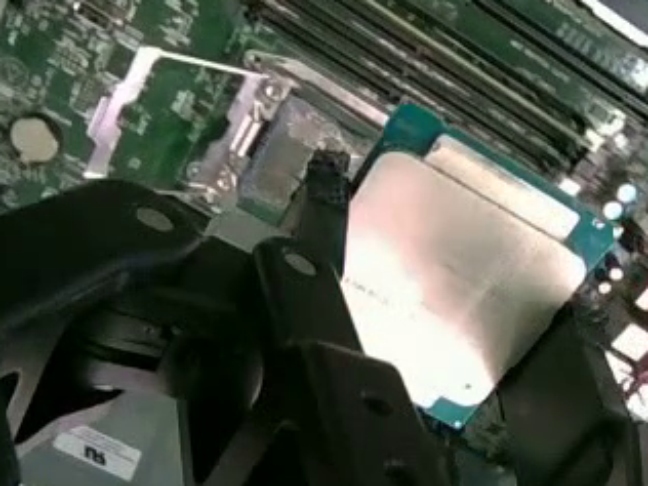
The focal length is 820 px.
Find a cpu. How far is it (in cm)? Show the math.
Position in the image: (458, 275)
Opposite edges: (355, 188), (539, 336)
Span in pixels = √((539 - 355)² + (336 - 188)²) = 236 px
Physical span ≈ 4.3 cm
Depth = focal length · physical span / span in pixels = 820 · 4.3 / 236 = 14.9 cm
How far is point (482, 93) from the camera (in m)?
0.33
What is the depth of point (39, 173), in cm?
36.0
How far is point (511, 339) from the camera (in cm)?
15.0
